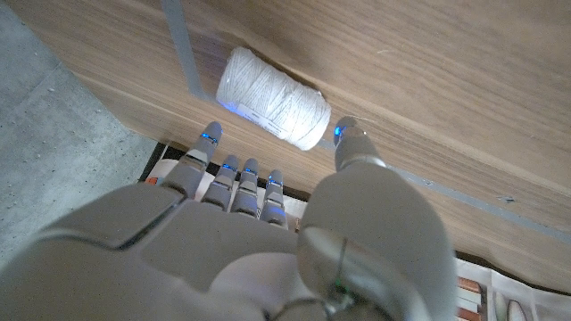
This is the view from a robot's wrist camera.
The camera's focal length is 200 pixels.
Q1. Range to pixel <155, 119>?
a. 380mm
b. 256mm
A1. a

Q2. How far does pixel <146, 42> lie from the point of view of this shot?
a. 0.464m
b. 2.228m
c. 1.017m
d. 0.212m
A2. d

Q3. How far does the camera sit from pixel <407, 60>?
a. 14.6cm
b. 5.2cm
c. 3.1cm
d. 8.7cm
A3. a

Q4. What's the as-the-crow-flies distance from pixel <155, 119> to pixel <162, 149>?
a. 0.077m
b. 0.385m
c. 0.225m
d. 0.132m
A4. d

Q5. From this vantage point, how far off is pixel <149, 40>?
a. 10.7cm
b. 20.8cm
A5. b

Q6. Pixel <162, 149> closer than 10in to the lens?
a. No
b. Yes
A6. a

